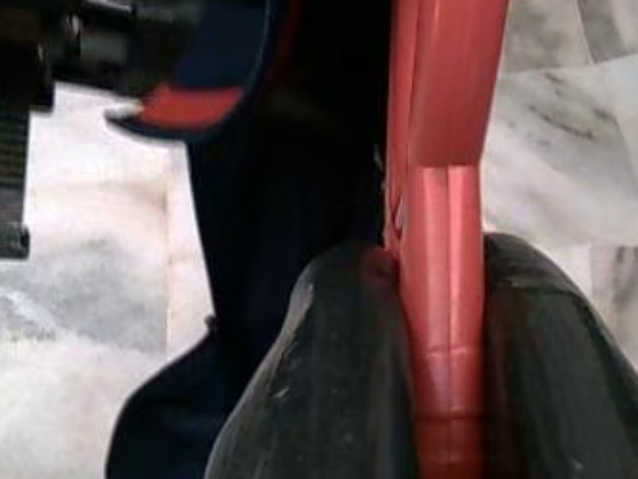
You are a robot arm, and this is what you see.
Q: Guess how far pixel (91,319) is from the lens. Measure in cm. No need to be exact.
A: 93 cm
Q: Estimate how far from the lens pixel (487,355) is. Measure in cm. No need to be exact.
A: 7 cm
Q: Which lies at a shorter distance from the camera: pixel (514,405) or pixel (60,378)?
A: pixel (514,405)
Q: Determine the distance from pixel (60,378) to pixel (478,322). Measure in cm. No need to be exact.
A: 89 cm
